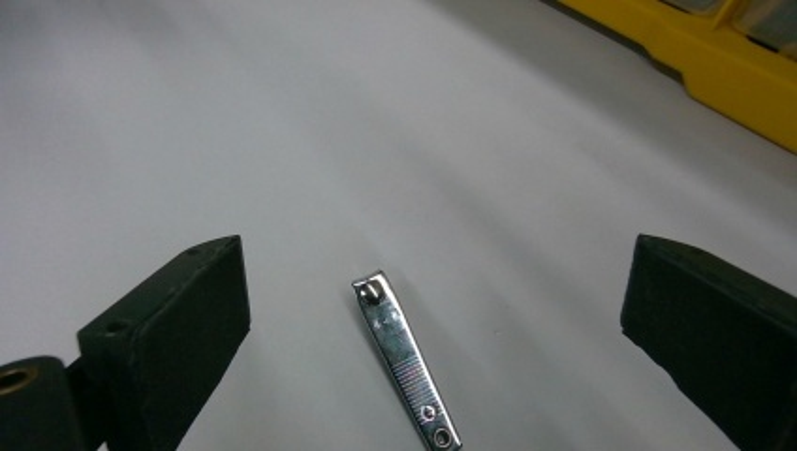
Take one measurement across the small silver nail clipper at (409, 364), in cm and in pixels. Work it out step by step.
Physical size ≈ 1.0 cm
Endpoints: (390, 373), (421, 359)
Size in the image = √((421 - 390)² + (373 - 359)²) = 34 px
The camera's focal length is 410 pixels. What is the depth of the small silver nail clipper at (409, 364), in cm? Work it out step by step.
Depth = focal length · physical size / size in the image = 410 · 1.0 / 34 = 12.1 cm
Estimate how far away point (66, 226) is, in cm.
16.3
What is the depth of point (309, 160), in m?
0.177
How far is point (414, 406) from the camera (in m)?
0.119
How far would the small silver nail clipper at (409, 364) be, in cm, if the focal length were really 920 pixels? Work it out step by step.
Depth = focal length · physical size / size in the image = 920 · 1.0 / 34 = 27.1 cm
